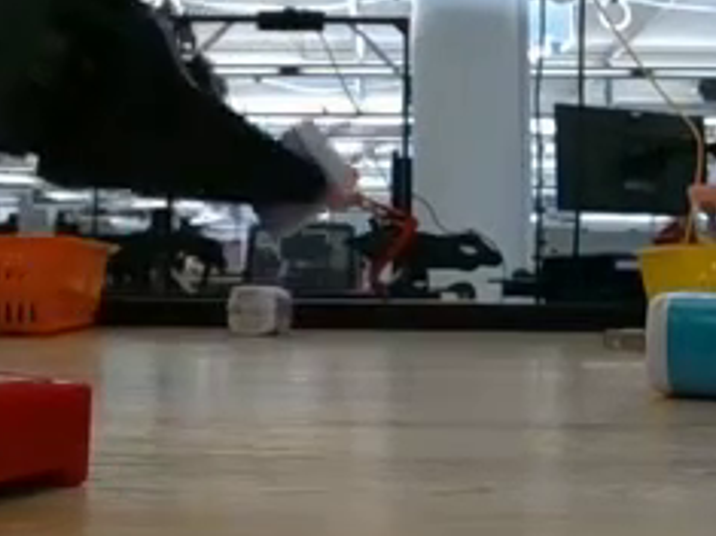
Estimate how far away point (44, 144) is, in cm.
34.8
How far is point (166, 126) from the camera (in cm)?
32.6
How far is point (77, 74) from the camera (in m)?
0.305
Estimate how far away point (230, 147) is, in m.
0.325
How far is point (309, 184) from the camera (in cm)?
33.0
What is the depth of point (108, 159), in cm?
31.7
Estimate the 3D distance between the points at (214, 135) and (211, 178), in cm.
1.4
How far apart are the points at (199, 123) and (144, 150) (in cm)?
2.0
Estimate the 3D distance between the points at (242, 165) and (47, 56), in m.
0.071
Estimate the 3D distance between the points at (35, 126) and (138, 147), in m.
0.042
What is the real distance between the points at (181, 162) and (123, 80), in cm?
3.2
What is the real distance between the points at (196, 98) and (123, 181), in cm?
3.5
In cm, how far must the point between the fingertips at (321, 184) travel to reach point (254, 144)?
3.3
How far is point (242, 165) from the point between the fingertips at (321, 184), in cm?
3.4
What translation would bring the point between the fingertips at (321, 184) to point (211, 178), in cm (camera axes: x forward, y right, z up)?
-2.3, -3.5, 0.2
